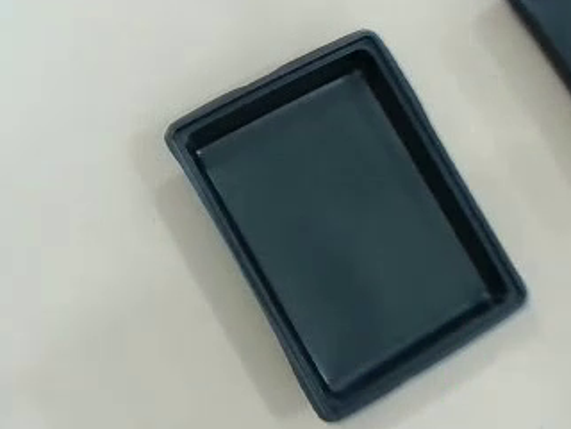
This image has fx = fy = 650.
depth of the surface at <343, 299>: 373 millimetres
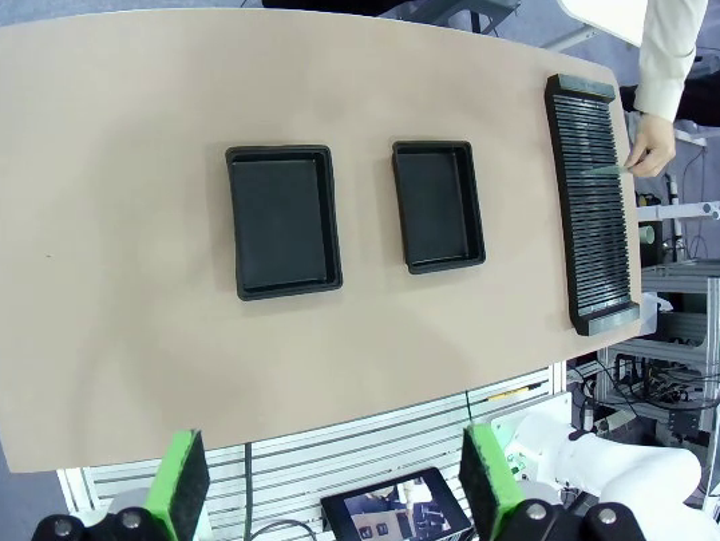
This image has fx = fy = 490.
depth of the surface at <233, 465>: 736 millimetres
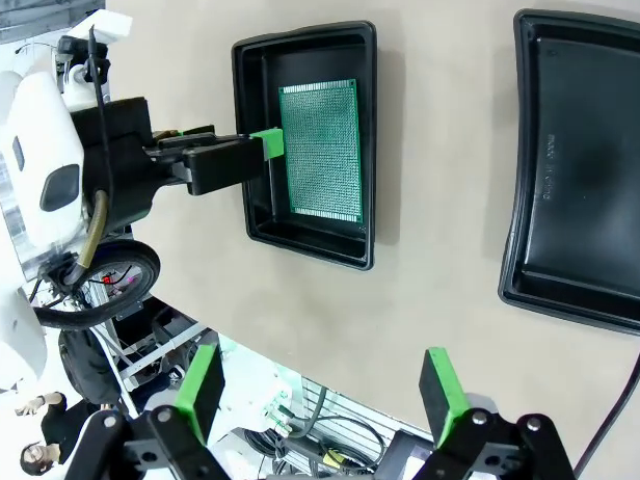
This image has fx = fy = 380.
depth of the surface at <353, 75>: 273 millimetres
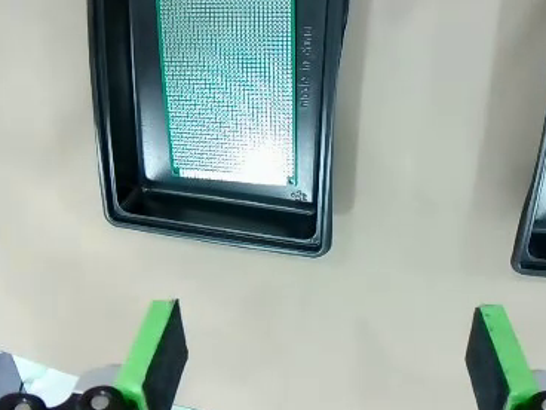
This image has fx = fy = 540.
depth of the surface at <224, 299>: 364 millimetres
